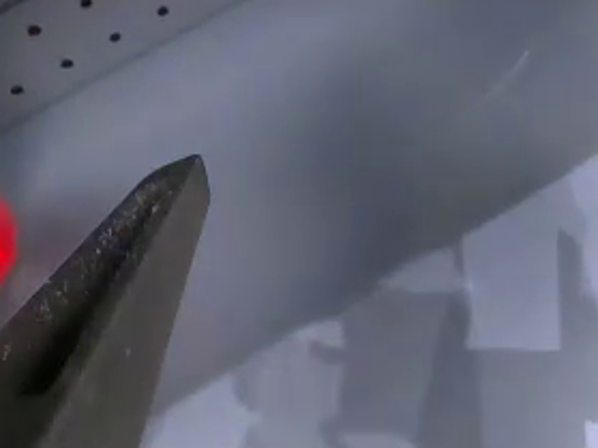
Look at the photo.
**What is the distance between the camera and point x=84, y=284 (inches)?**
3.9 inches

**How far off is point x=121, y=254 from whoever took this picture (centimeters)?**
10.7 centimeters

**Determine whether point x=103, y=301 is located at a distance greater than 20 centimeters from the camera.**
no

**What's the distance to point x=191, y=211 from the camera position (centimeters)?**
12.8 centimeters

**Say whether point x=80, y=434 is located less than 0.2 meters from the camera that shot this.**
yes

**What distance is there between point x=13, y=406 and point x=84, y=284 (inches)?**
0.9 inches

